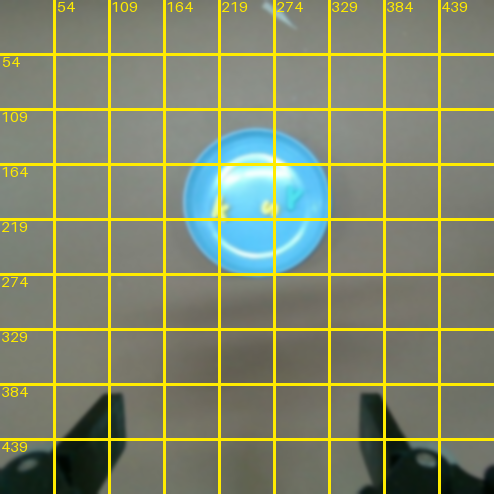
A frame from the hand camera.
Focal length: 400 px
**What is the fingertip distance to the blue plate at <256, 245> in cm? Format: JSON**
{"answer_cm": 40.2}

